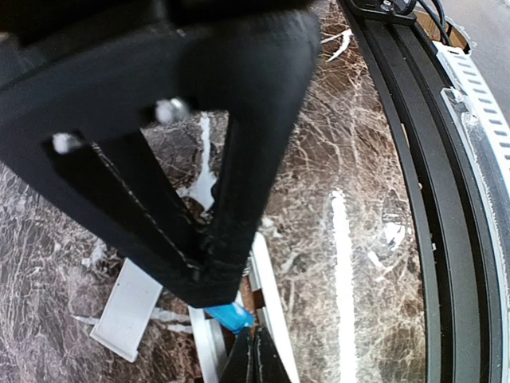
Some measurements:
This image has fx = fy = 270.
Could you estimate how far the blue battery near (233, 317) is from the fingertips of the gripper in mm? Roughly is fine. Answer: roughly 12 mm
